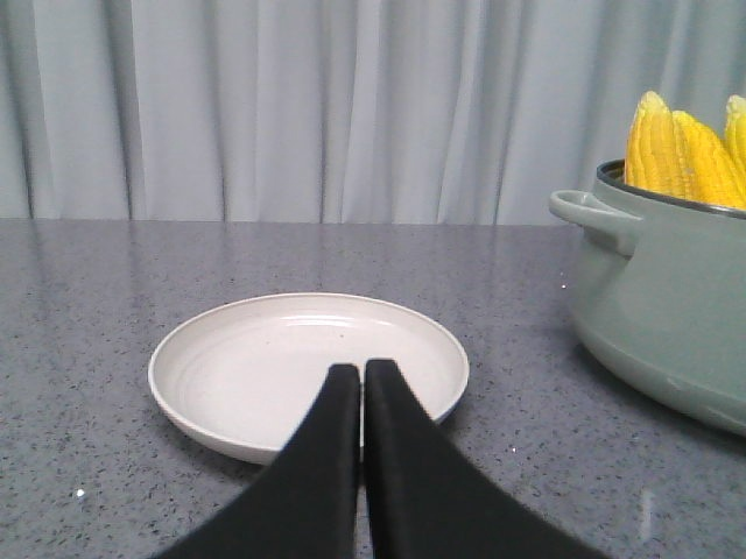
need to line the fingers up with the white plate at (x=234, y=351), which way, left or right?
From what I can see, left.
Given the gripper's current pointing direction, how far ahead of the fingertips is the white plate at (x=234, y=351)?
Approximately 9.9 in.
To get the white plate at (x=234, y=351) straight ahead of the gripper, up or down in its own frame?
It's down in the gripper's frame.
